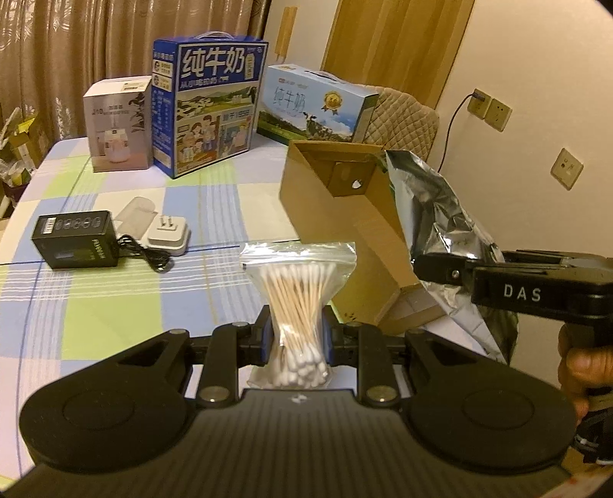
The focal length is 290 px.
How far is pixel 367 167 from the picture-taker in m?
0.584

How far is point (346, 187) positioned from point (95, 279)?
51.4cm

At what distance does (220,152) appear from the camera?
1.993 ft

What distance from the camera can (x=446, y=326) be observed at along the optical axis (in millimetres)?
412

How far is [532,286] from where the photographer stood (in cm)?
9.6

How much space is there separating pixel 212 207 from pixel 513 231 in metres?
0.860

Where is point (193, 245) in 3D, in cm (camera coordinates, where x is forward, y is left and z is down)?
(43.3, 16.7, 0.5)

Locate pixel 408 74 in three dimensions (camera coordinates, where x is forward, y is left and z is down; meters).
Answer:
(0.798, -0.371, -0.569)

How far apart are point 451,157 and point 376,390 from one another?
3.519 feet

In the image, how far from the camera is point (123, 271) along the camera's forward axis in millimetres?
364

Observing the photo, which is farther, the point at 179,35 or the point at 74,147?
the point at 179,35

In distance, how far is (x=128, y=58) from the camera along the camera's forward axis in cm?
106.5

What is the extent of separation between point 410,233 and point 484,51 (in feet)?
3.206

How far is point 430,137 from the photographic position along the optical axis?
3.102 feet

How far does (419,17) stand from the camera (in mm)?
641

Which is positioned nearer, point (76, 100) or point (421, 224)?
point (421, 224)

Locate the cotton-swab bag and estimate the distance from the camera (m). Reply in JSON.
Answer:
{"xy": [297, 303], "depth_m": 0.150}
